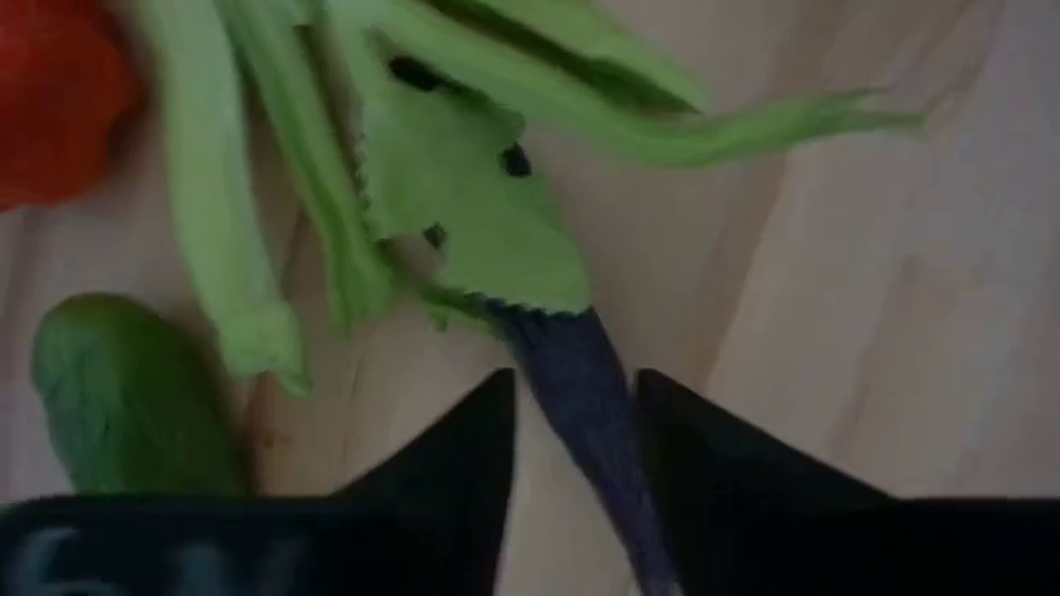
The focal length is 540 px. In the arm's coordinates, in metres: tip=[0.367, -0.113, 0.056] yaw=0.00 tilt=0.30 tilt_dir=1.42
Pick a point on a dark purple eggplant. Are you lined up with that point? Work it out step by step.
Dark purple eggplant: at (578, 406)
Where the gripper would land: (561, 359)
Error right in the image ≈ 0.005 m
Error up in the image ≈ -0.015 m
Image right, in the arm's axes = (cos(yaw), sin(yaw)) = (cos(0.00), sin(0.00)) = (1.000, 0.000)
Image up, in the arm's axes = (-sin(yaw), cos(yaw)) = (0.000, 1.000)
Move = error right × image right + error up × image up = 0.005 × (1.000, 0.000) + (-0.015) × (0.000, 1.000) = (0.005, -0.015) m
Goal = tip + move = (0.367, -0.113) + (0.005, -0.015) = (0.372, -0.128) m
Distance to move = √(0.005² + (-0.015)²) = 0.016 m
Lined up (within 0.02 m)? 0.016 < 0.02, so yes
